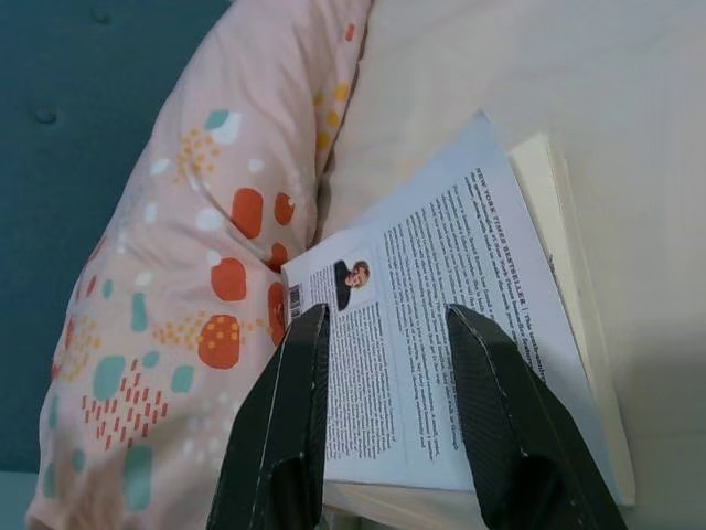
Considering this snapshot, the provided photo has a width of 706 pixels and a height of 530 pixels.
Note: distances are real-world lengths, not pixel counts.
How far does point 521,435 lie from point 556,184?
13.4 centimetres

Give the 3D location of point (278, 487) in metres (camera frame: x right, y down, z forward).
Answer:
(-0.011, 0.035, 0.069)

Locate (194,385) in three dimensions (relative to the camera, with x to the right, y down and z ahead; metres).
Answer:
(-0.103, 0.083, 0.294)

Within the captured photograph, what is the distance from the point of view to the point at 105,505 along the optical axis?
28.1cm

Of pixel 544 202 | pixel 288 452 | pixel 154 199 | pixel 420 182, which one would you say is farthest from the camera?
pixel 154 199

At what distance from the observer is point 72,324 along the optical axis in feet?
1.254

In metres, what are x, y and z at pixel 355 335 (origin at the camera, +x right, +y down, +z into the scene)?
(0.002, 0.043, 0.258)

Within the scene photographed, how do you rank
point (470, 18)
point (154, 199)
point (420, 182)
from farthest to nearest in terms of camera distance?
point (154, 199), point (470, 18), point (420, 182)

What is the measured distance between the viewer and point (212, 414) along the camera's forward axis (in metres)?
0.287

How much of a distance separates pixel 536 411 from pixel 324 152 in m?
0.365

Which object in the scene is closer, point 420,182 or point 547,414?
point 547,414

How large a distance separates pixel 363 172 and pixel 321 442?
29.4cm

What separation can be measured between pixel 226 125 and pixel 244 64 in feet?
0.241

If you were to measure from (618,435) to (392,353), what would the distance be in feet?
0.357

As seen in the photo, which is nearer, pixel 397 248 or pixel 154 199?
pixel 397 248

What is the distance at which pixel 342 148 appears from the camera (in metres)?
0.406

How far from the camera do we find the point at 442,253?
0.216 meters

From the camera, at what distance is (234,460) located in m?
0.069

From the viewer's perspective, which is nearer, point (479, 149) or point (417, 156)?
point (479, 149)

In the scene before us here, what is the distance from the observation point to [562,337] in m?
0.158

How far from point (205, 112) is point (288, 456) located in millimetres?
383

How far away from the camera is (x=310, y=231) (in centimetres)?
38.3

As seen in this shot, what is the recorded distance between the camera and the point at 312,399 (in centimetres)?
7.9
